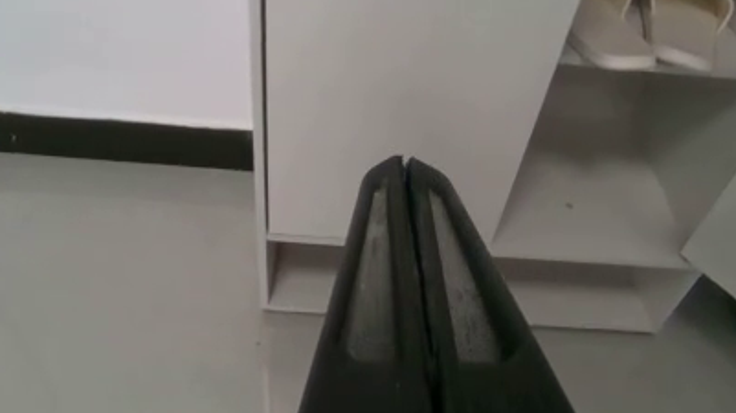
Question: For this image, determine the depth of the surface at column 221, row 208. Use metres.
Answer: 0.918 m

Question: Tell me how far into the scene the closed door at column 432, row 32 sits, measured from the camera. Use metres.
Answer: 0.525 m

Question: The surface at column 245, row 147 is how far from the camera (metres)?
Answer: 0.941 m

Question: Depth ordering question: the surface at column 202, row 164 in front of the surface at column 270, row 342 relative to the camera? Yes or no?
Answer: no

Question: Depth-wise, the surface at column 158, row 30 or the surface at column 507, row 171: which comes first?
Answer: the surface at column 507, row 171

